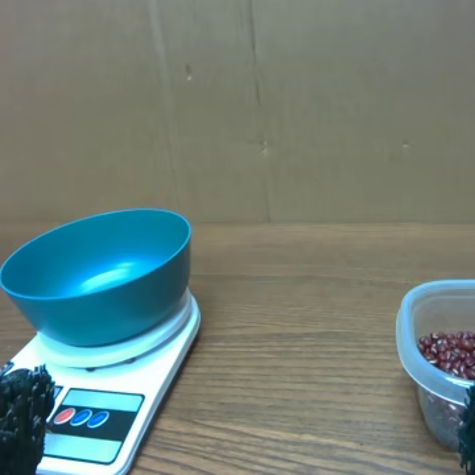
The blue bowl at (95, 277) should sit in the middle of the final image. Trimming is not allowed, only adding canvas: which side, right or left?
=> Left.
A crop window starts centred on the image; to move it farther from the white scale at (112, 380), should it slide right or left?
=> Right.
When the white scale at (112, 380) is dragged toward the photo's centre, which side of it trails, left or right?
=> Left.
